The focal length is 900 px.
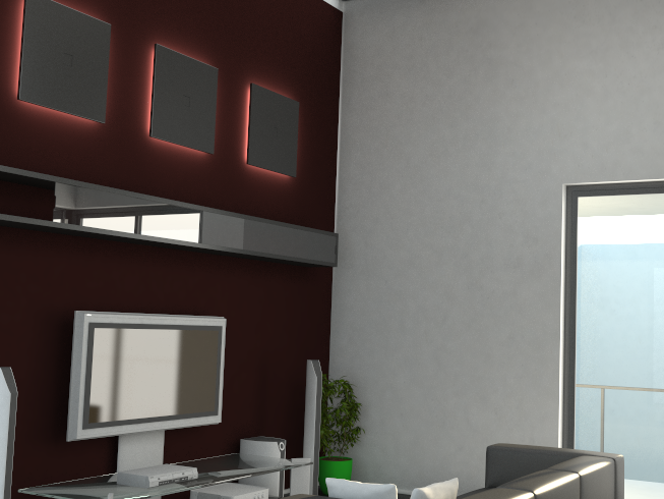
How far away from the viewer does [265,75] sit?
25.4 ft

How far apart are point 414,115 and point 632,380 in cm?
306

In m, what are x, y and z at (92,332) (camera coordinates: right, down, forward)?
(-1.51, 0.52, 5.84)

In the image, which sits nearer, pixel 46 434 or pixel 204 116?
pixel 46 434

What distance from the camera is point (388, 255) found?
8.28 meters

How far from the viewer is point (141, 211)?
609 centimetres

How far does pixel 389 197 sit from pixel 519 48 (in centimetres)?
177

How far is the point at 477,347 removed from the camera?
7.72 meters

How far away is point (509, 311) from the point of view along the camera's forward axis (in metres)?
7.59

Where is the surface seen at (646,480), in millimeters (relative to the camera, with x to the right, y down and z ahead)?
(2476, 1819, 6949)

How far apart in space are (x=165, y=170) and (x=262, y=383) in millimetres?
2047

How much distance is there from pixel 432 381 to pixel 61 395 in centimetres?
331

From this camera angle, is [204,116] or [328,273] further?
[328,273]

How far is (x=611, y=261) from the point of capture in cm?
725

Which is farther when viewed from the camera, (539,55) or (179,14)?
(539,55)

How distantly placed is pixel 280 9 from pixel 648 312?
4.04m

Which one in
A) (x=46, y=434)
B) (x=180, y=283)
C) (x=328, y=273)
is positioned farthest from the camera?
(x=328, y=273)

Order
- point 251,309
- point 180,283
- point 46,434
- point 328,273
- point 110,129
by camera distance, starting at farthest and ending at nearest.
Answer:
1. point 328,273
2. point 251,309
3. point 180,283
4. point 110,129
5. point 46,434

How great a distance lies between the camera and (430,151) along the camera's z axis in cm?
814

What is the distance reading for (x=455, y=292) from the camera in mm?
7882

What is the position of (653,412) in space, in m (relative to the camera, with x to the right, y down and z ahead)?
(2.54, 1.29, 6.97)

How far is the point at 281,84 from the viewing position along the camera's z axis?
26.0 ft

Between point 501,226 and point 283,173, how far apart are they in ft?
6.37
